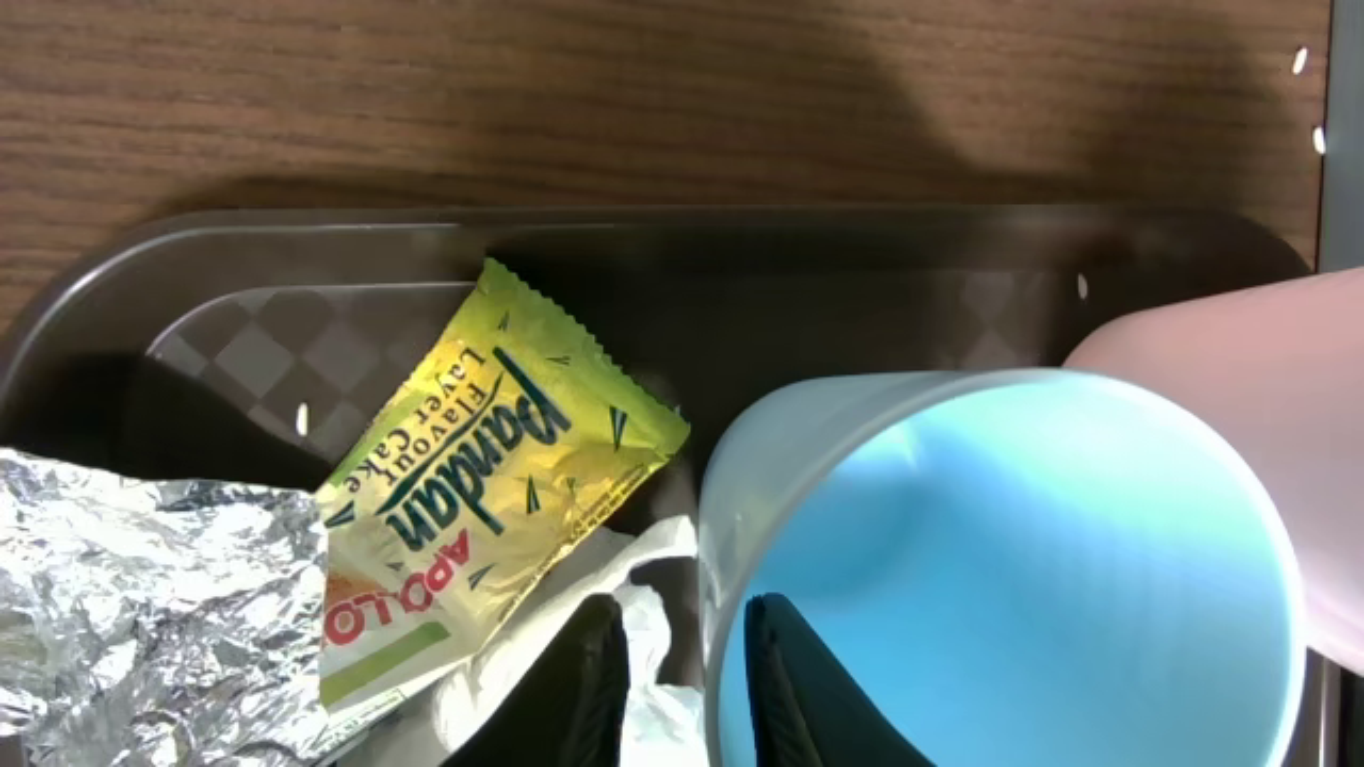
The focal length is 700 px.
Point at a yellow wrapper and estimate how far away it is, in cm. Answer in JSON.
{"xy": [518, 435], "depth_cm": 14.0}
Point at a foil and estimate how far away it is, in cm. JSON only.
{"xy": [163, 574], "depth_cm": 12.6}
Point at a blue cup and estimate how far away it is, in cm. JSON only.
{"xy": [1011, 529], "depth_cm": 12.8}
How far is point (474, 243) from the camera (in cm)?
14.1
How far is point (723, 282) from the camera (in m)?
0.158
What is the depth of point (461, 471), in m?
0.139
